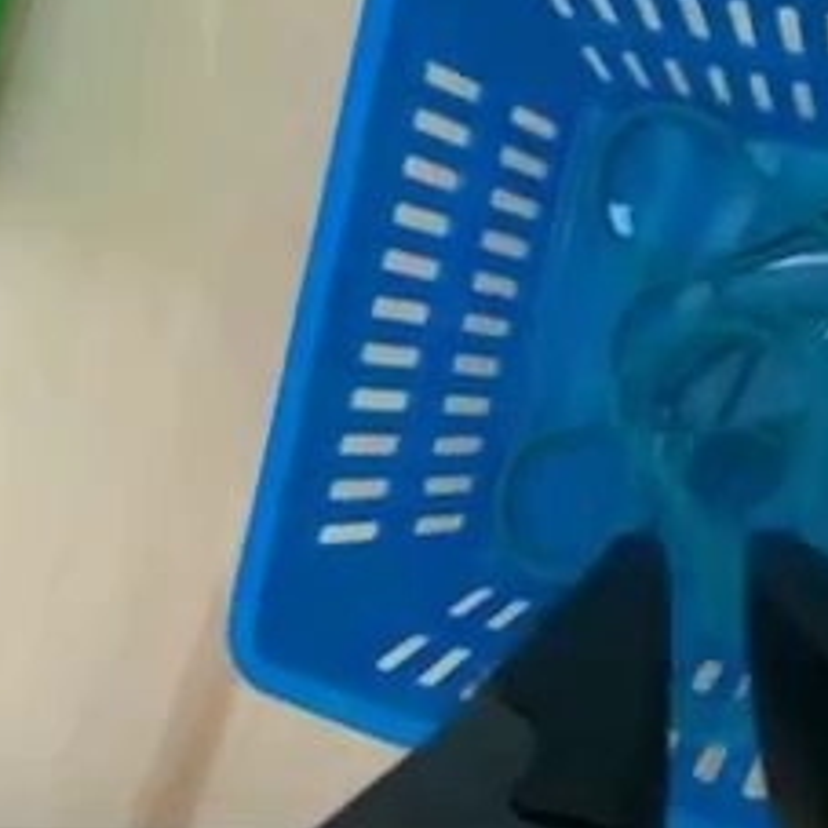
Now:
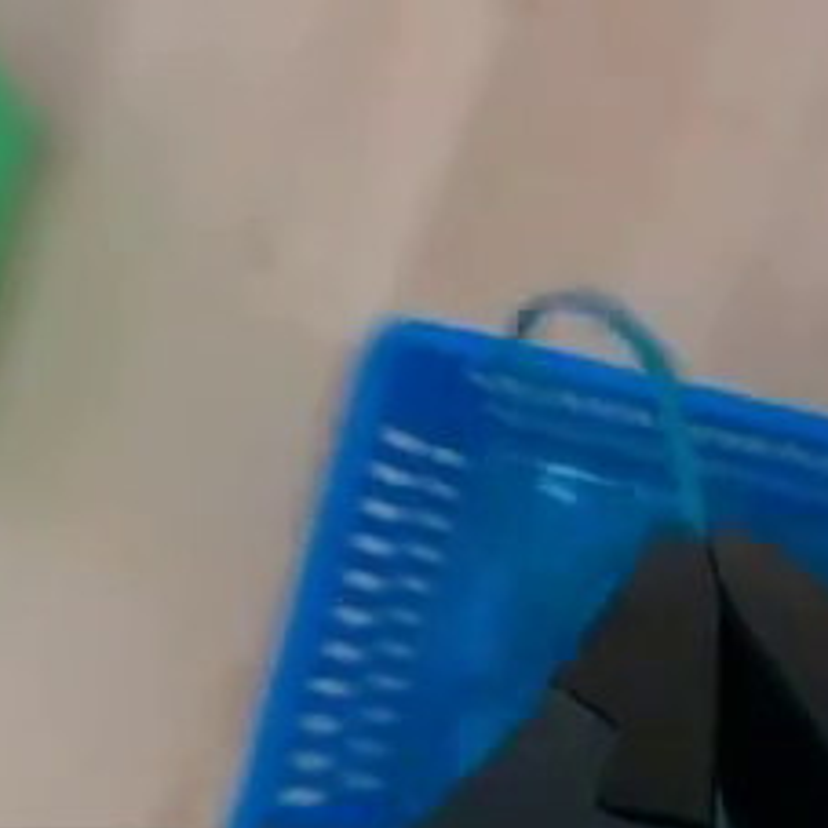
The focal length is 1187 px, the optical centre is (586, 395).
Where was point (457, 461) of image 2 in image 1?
[543, 127]
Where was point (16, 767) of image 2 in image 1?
[78, 519]
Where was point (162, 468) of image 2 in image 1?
[213, 173]
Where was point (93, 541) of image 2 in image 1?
[143, 263]
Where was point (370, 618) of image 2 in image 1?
[427, 320]
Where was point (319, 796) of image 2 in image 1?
[369, 539]
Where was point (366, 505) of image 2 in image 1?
[406, 170]
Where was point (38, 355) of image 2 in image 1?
[74, 50]
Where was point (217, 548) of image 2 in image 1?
[277, 265]
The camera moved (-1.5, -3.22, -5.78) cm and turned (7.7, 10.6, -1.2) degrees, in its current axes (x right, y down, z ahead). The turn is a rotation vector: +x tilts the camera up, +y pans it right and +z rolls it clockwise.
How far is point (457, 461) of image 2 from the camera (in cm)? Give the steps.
Same point in image 1: (543, 127)
Lens distortion: small
With the camera's turn undone = (543, 127) rotated by (-7.7, -10.6, 1.2) degrees = (326, 284)
Parallax in y = 284 - 461 = -177 px
Pixels from centre = 284 - 395 = -111 px
Depth = (focal length * move down - pixels from centre * move ahead) / parallax = (1187 * (-3.22) - (-111) * (-5.78)) / (-177) = (-3822.14 - 641.58) / (-177) = -4463.72 / (-177) = 25.2 cm
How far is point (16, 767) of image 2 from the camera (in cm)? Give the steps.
Same point in image 1: (78, 519)
Lens distortion: small
With the camera's turn undone = (78, 519) rotated by (-7.7, -10.6, 1.2) degrees = (-230, 692)
Parallax in x = -230 - 16 = -246 px
Pixels from centre = -230 - 586 = -816 px
Depth = (focal length * move right - pixels from centre * move ahead) / parallax = (1187 * (-1.5) - (-816) * (-5.78)) / (-246) = (-1780.5 - 4716.48) / (-246) = -6496.98 / (-246) = 26.4 cm
